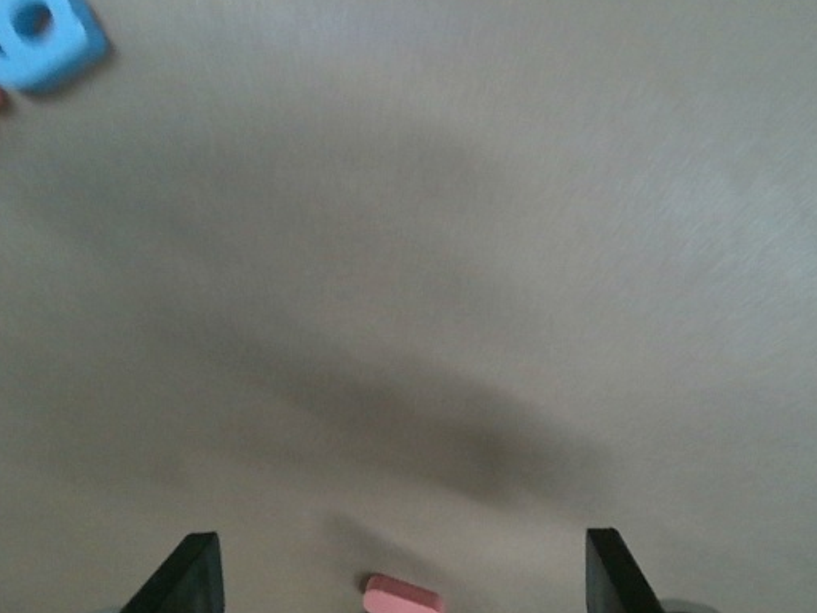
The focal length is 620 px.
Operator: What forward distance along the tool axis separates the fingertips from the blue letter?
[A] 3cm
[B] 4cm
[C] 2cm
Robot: C
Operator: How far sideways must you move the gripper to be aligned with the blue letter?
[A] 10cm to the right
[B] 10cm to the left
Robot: B
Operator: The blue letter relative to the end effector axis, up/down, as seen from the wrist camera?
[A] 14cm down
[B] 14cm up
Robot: B
